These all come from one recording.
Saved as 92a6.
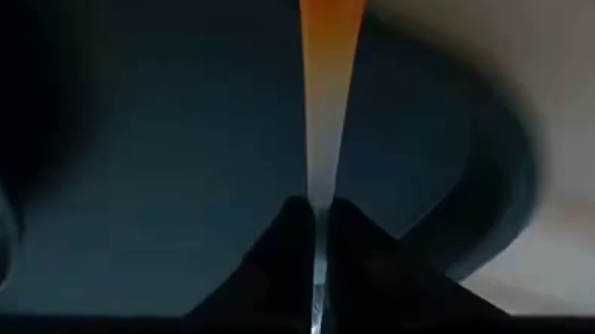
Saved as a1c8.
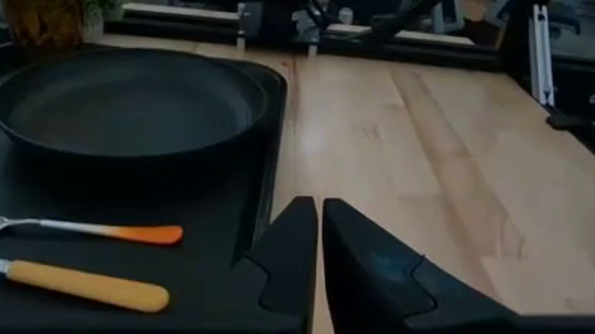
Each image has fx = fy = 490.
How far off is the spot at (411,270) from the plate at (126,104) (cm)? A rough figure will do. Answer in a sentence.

The vector from the plate at (126,104) to the spot at (411,270) has a length of 48 cm.

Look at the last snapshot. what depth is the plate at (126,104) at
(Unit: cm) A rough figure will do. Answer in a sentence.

The photo places the plate at (126,104) at a depth of 50 cm.

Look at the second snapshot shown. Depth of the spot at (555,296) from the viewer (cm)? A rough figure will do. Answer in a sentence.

The estimated depth of the spot at (555,296) from the camera is 34 cm.

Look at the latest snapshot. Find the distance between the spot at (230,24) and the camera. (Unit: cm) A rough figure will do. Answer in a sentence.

The range from the camera to the spot at (230,24) is 76 cm.

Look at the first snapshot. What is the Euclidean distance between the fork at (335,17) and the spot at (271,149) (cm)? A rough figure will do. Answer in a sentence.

As the crow flies, the fork at (335,17) to the spot at (271,149) is 10 cm.

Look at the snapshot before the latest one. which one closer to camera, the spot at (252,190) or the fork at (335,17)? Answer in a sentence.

Of the spot at (252,190) and the fork at (335,17), the one in front from the camera's view is the fork at (335,17).

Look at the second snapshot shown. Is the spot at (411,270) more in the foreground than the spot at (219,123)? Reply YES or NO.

YES

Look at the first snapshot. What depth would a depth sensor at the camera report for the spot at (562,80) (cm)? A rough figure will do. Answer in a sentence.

The camera sees the spot at (562,80) at a depth of 15 cm.

